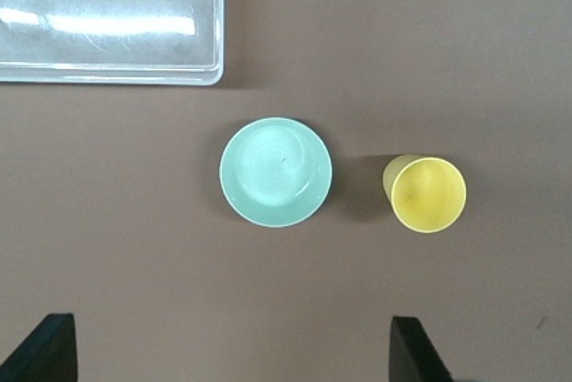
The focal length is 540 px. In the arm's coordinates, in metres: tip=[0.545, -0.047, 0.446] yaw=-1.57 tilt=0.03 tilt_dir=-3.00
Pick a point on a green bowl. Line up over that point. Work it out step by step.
Green bowl: pixel (276, 168)
Where the gripper would land: (255, 156)
Error right in the image ≈ 0.023 m
Error up in the image ≈ -0.014 m
Image right, in the arm's axes = (cos(yaw), sin(yaw)) = (cos(-1.57), sin(-1.57)) = (0.001, -1.000)
Image up, in the arm's axes = (-sin(yaw), cos(yaw)) = (1.000, 0.001)
Move = error right * image right + error up * image up = 0.023 * (0.001, -1.000) + (-0.014) * (1.000, 0.001) = (-0.014, -0.023) m
New position = tip + move = (0.545, -0.047) + (-0.014, -0.023) = (0.531, -0.070) m
Length of the move = sqrt((-0.014)^2 + (-0.023)^2) = 0.027 m
Lined up before moving (within 0.02 m)? 0.027 >= 0.02, so no
